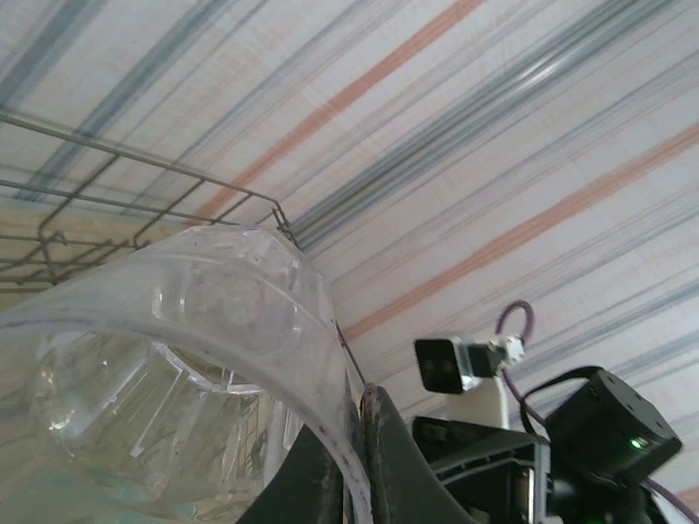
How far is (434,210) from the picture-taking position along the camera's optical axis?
34.88 inches

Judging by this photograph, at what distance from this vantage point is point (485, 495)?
0.240m

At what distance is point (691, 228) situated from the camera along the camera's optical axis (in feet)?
2.367

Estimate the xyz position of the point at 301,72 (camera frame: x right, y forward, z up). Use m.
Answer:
(-0.054, 0.533, 0.235)

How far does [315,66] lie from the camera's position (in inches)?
21.03

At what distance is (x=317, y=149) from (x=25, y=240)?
0.434 meters

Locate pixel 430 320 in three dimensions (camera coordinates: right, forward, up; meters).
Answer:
(0.177, 0.880, -0.126)

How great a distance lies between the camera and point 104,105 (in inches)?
16.86

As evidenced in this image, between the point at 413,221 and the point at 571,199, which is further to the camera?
the point at 413,221

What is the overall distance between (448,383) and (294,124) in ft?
1.490

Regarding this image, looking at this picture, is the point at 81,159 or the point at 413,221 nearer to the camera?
the point at 81,159

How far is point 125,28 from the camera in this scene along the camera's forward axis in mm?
369

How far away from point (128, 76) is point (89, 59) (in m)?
0.040

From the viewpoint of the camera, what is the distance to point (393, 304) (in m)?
0.912

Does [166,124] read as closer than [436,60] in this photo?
Yes

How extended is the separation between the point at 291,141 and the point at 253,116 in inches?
4.09

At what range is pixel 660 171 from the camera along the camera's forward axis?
0.740 metres
